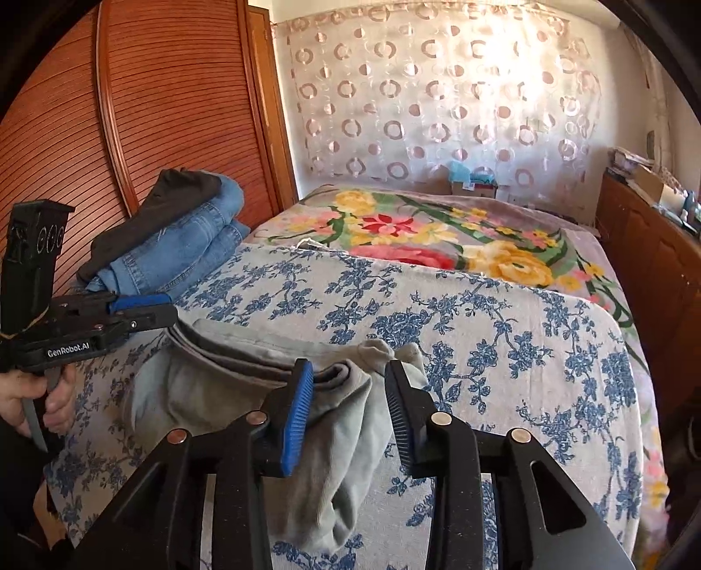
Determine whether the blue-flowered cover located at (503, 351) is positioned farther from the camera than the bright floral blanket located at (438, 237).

no

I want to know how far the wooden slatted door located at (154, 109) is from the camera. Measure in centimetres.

55.4 centimeters

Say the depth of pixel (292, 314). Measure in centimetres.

26.6 centimeters

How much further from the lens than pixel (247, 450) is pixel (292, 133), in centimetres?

185.5 centimeters

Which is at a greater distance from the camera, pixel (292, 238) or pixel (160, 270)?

pixel (292, 238)

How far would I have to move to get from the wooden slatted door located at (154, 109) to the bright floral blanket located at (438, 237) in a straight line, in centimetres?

111.4 centimeters

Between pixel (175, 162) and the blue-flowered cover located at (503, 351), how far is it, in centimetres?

104.8 centimeters

